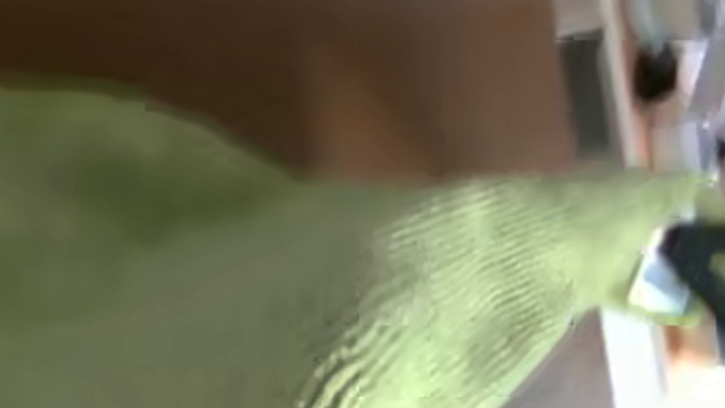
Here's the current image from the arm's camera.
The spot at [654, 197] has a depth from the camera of 11.1 in.
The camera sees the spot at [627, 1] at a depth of 49.2 in.
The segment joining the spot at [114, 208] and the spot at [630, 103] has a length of 42.7 in.
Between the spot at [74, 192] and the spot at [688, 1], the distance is 47.3 in.
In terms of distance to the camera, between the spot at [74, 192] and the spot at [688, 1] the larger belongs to the spot at [688, 1].
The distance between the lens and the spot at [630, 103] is 47.5 in.
